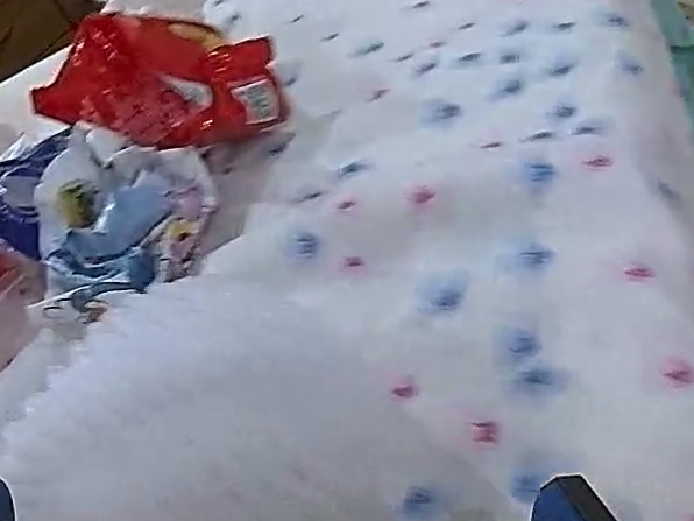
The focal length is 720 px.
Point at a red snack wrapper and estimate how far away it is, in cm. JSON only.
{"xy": [164, 84], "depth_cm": 23.9}
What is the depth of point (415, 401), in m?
0.17
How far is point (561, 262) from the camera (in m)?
0.17
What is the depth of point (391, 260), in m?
0.20
